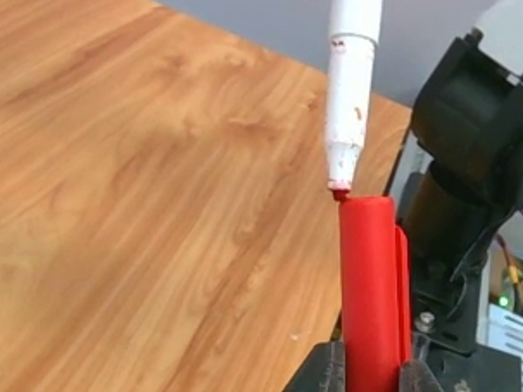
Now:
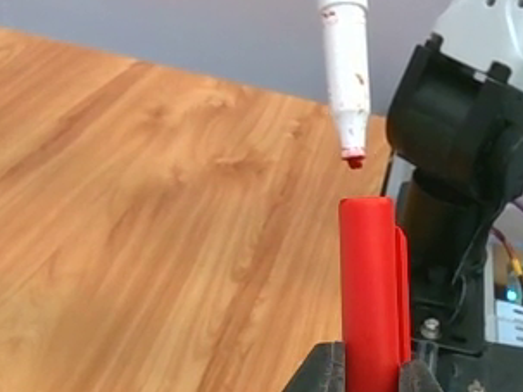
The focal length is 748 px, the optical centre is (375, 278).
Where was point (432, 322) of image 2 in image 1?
[427, 316]
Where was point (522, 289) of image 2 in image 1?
[514, 297]
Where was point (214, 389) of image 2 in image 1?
[205, 349]
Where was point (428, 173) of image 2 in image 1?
[445, 166]
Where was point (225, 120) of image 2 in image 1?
[242, 80]
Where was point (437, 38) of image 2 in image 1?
[477, 34]
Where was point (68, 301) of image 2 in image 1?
[66, 237]
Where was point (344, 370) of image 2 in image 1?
on the gripper
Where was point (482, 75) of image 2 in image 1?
[515, 78]
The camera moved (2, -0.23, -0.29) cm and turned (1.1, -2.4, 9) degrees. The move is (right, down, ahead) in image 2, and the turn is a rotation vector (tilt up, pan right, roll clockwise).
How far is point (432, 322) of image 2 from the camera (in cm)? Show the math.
Match in image 1: (427, 316)
Lens distortion: small
Corrected for the turn = (427, 316) rotated by (-1.1, 2.4, -9) degrees = (465, 319)
Parallax in x = 465 - 432 = 33 px
Pixels from centre = 465 - 375 = 90 px
Depth = (focal length * move right - pixels from centre * move ahead) / parallax = (748 * 2 - 90 * (-0.29)) / 33 = (1496 - (-26.1)) / 33 = 1522.1 / 33 = 46.1 cm
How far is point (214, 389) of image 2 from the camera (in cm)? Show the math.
Match in image 1: (205, 349)
Lens distortion: small
Corrected for the turn = (205, 349) rotated by (-1.1, 2.4, -9) degrees = (251, 386)
Parallax in x = 251 - 214 = 37 px
Pixels from centre = 251 - 375 = -124 px
Depth = (focal length * move right - pixels from centre * move ahead) / parallax = (748 * 2 - (-124) * (-0.29)) / 37 = (1496 - 35.96) / 37 = 1460.04 / 37 = 39.5 cm
